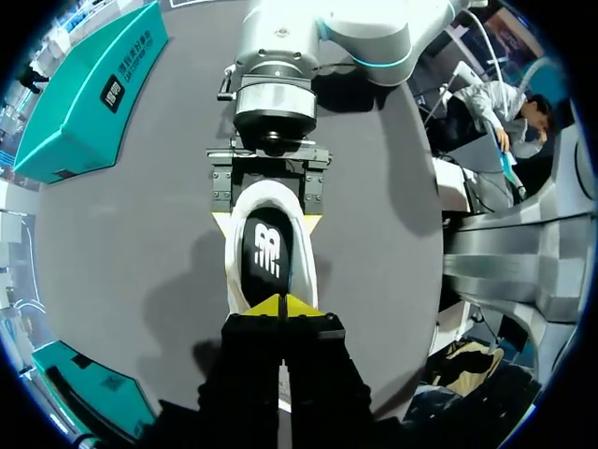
Operator: Now determine: the surface at (203,104) or the black logo-printed insole at (266,255), which is farther from the camera?
(A) the surface at (203,104)
(B) the black logo-printed insole at (266,255)
Robot: A
Operator: So how far is the black logo-printed insole at (266,255) from the surface at (212,138)?
(A) 378 mm
(B) 190 mm
(C) 96 mm
(D) 750 mm
Robot: B
Operator: What depth does the camera see the surface at (212,138) at?
(A) 259 mm
(B) 520 mm
Robot: A
